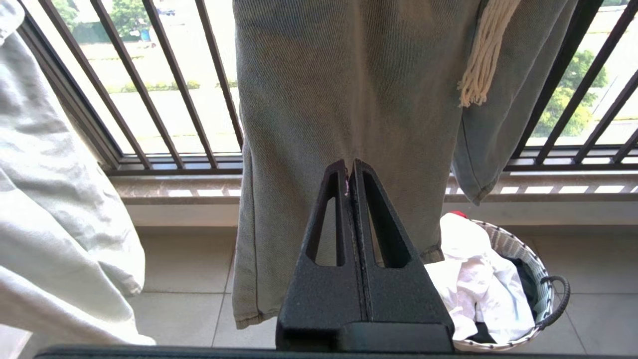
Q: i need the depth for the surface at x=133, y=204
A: 129.7 cm
